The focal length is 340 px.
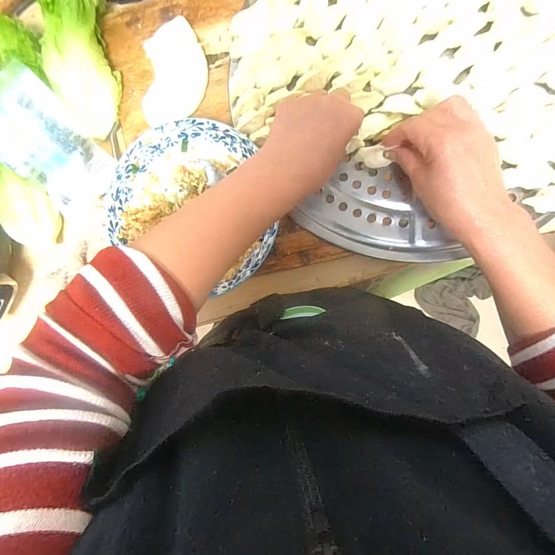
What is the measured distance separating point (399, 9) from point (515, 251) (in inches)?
11.34

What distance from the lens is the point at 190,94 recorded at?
404mm

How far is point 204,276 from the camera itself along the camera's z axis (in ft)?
0.78

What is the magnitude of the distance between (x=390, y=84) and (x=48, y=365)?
16.11 inches

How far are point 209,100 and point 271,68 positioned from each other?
0.09 m

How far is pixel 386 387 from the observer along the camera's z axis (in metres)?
0.18

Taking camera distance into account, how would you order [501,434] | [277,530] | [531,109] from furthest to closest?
[531,109]
[501,434]
[277,530]

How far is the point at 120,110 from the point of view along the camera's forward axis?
1.362 ft

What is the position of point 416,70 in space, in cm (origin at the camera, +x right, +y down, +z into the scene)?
(14.7, -22.2, 36.9)

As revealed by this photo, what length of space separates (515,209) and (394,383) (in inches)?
8.09

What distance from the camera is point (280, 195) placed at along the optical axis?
0.27 meters

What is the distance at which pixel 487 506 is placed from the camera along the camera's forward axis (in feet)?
0.47

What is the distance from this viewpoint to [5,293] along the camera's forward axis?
40.3 centimetres

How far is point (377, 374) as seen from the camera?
0.19m

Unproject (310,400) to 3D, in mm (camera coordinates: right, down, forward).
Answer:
(15, 60, 165)

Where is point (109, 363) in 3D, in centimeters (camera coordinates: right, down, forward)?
(-10.4, 5.3, 20.1)

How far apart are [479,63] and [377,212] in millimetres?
181

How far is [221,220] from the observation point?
24.9 centimetres

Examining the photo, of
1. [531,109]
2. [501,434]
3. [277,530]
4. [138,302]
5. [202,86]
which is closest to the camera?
[277,530]

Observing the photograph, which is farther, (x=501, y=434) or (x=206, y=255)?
(x=206, y=255)

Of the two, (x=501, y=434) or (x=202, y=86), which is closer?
(x=501, y=434)

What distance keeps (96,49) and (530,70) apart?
0.48m

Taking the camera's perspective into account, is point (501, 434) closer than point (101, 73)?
Yes
